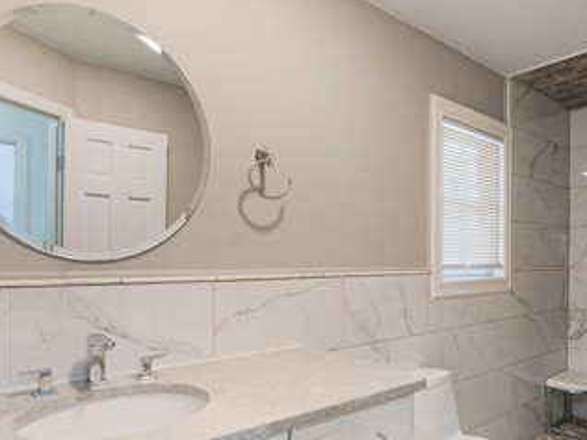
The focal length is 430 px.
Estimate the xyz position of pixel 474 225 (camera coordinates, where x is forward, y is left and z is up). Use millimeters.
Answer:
(2463, -1044, -48)

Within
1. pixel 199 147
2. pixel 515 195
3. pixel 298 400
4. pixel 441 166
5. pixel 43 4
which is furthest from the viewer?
pixel 515 195

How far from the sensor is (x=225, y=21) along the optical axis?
1550mm

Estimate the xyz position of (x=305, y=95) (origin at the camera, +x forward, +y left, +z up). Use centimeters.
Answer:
(174, -5, 48)

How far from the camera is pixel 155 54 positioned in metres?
1.38

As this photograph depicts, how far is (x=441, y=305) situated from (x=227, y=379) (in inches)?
55.0

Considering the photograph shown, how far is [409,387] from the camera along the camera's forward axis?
1120mm

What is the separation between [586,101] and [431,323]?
2.20 metres

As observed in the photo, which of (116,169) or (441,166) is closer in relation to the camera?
(116,169)

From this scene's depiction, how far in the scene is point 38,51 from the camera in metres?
1.20

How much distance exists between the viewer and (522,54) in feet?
8.24

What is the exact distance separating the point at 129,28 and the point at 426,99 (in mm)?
1471

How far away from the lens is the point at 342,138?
1845 millimetres

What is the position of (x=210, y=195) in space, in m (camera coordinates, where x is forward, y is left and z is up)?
(1.45, 0.27, 0.07)

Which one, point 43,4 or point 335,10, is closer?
point 43,4

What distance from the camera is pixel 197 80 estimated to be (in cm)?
146

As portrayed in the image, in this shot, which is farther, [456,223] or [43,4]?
[456,223]

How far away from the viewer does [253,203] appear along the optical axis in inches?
60.8

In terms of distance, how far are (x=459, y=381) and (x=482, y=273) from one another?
0.65 meters

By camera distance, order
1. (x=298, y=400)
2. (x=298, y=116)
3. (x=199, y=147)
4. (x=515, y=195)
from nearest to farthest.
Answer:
(x=298, y=400), (x=199, y=147), (x=298, y=116), (x=515, y=195)

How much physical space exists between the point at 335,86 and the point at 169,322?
117 cm

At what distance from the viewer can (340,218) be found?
1803 mm

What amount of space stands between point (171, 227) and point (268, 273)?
15.5 inches
